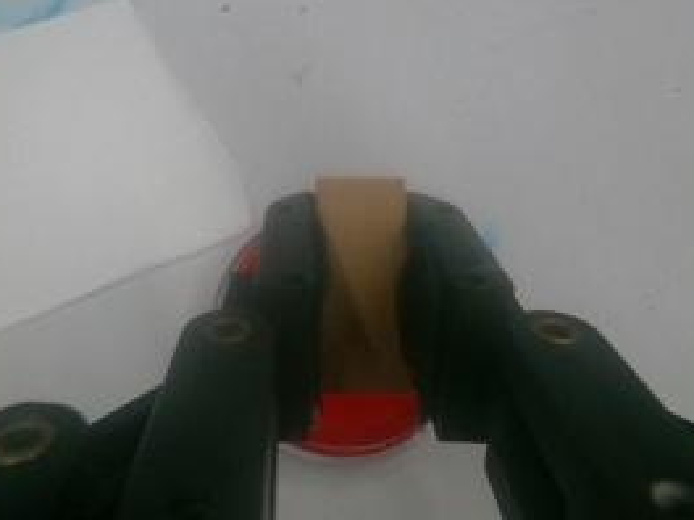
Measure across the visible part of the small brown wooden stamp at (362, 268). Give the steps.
Physical span ≈ 3.6 cm
Opposite edges: (361, 179), (364, 389)
Span in the image = sqrt((364 - 361)^2 + (389 - 179)^2) = 210 px
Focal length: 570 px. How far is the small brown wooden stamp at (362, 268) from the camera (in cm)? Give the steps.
Distance from the camera = focal length * physical span / span in the image = 570 * 3.6 / 210 = 9.8 cm
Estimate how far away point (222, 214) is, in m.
0.200
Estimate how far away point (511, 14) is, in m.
0.260
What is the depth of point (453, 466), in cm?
18.2
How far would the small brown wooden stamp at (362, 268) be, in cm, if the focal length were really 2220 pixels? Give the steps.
Distance from the camera = focal length * physical span / span in the image = 2220 * 3.6 / 210 = 38.1 cm
